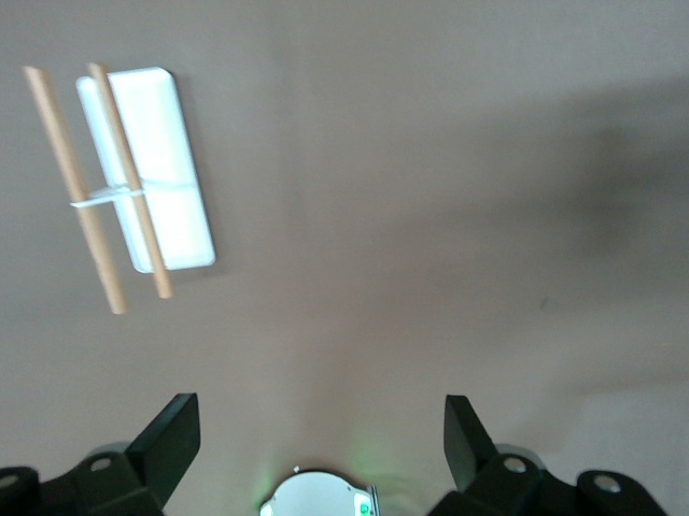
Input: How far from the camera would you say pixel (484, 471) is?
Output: 10.4cm
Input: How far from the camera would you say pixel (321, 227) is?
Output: 55.2cm
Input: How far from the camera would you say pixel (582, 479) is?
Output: 9.8cm
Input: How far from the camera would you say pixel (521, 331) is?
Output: 61.6cm
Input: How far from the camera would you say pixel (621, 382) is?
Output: 65.4cm
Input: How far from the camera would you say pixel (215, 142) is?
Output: 51.1cm
